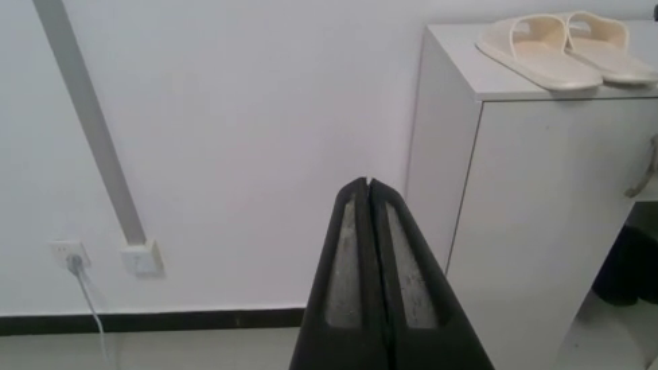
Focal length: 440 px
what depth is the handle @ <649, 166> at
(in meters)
0.502 meters
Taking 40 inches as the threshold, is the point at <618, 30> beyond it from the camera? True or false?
false
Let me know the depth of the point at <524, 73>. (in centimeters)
46.6 centimeters
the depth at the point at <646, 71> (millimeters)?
445 millimeters
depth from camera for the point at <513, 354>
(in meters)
0.727 meters
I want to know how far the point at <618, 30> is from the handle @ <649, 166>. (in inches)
6.4 inches
